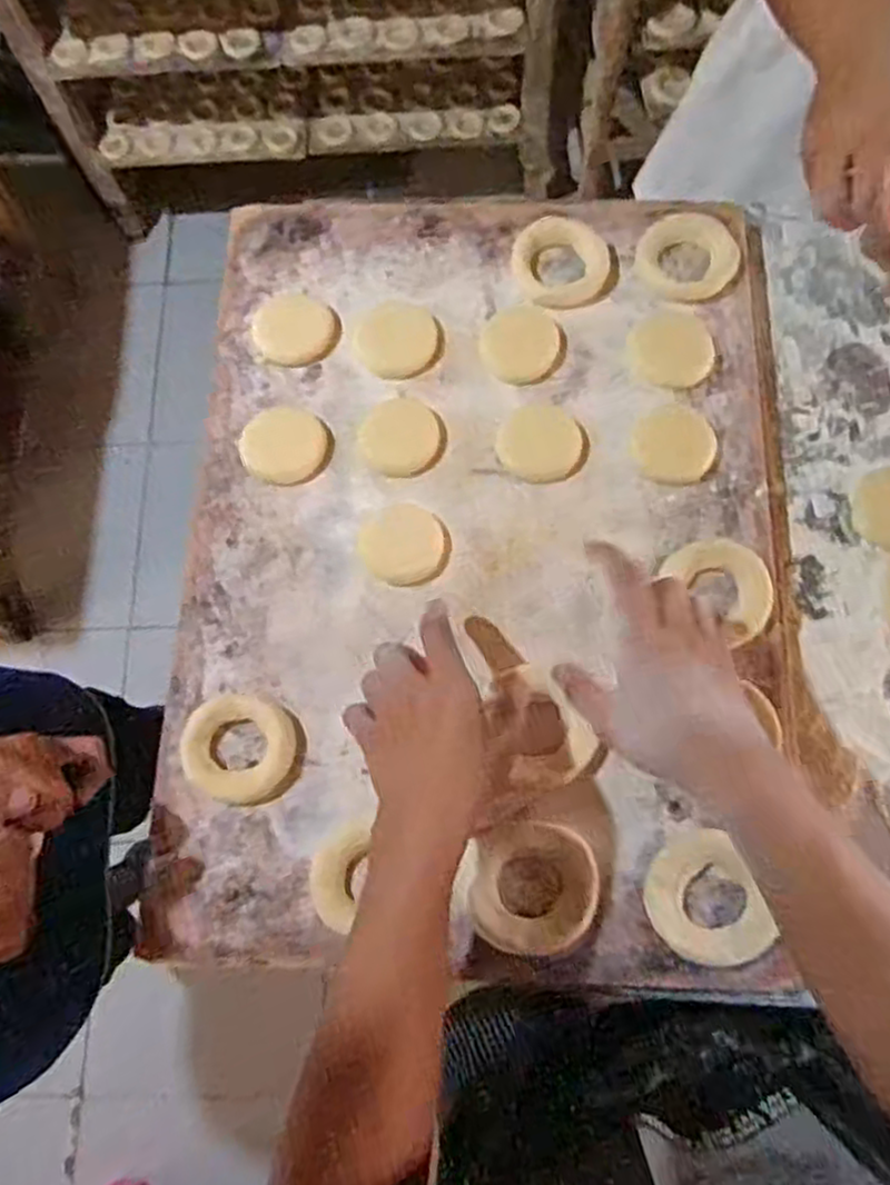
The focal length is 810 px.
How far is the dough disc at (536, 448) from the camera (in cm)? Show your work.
Edges: (495, 445), (588, 445)
True size ≈ 7.0 cm
Size in pixels = 588 - 495 = 93 px
Distance = focal length × true size / size in pixels = 810 × 7.0 / 93 = 61.0 cm
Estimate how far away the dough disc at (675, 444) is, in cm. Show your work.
Edges: (632, 444), (718, 444)
True size ≈ 6.4 cm
Size in pixels = 718 - 632 = 86 px
Distance = focal length × true size / size in pixels = 810 × 6.4 / 86 = 60.3 cm
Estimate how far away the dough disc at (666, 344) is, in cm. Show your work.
Edges: (628, 349), (715, 349)
True size ≈ 6.7 cm
Size in pixels = 715 - 628 = 87 px
Distance = focal length × true size / size in pixels = 810 × 6.7 / 87 = 62.4 cm
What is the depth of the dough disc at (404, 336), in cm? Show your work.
Edges: (352, 341), (444, 341)
True size ≈ 7.3 cm
Size in pixels = 444 - 352 = 92 px
Distance = focal length × true size / size in pixels = 810 × 7.3 / 92 = 64.3 cm
